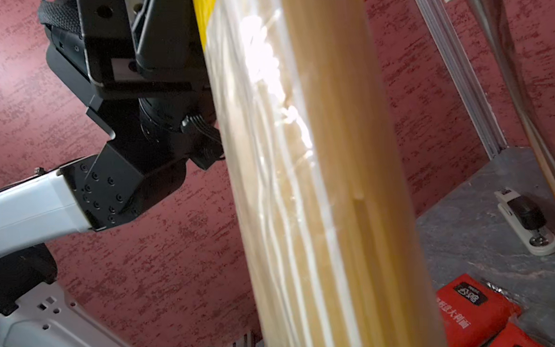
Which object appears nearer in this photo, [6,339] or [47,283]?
[6,339]

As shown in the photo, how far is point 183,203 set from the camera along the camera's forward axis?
2.267ft

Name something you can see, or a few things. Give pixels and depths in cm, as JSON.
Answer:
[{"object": "small white stapler", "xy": [525, 222], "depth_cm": 39.4}]

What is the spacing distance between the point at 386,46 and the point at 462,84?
0.205m

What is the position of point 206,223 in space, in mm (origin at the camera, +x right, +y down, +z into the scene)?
(-146, 101, 700)

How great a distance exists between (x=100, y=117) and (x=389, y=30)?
651 millimetres

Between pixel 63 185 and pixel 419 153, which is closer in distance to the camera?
pixel 63 185

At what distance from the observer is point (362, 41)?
57 millimetres

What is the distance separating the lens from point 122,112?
27.3 centimetres

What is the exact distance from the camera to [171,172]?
0.292 metres

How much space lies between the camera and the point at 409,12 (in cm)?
71.1

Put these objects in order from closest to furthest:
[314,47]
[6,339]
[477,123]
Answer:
[314,47], [6,339], [477,123]

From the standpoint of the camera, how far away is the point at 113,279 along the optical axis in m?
0.691

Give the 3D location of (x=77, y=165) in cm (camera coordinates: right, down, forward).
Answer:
(-15.8, -0.5, 27.5)

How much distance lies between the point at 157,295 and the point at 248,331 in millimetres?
212

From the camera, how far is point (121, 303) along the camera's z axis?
0.697 metres

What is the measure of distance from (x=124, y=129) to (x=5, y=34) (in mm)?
563

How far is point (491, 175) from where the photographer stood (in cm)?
63.5
